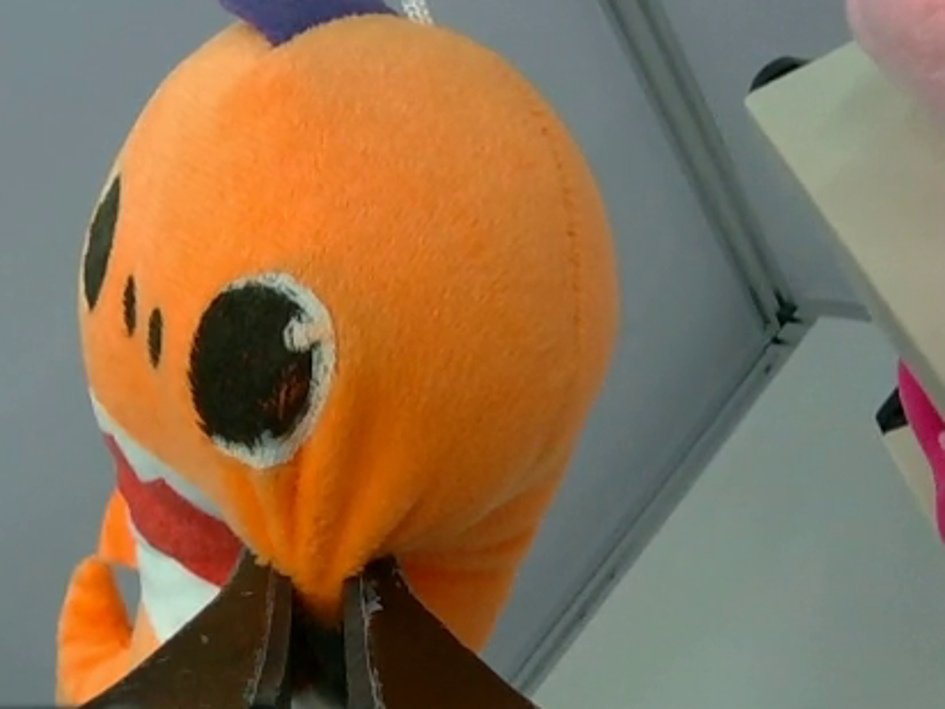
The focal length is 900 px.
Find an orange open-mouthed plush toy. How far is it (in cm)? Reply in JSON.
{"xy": [352, 297], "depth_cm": 10.8}
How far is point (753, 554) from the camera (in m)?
0.715
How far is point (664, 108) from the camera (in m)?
0.779
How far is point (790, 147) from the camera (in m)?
0.296
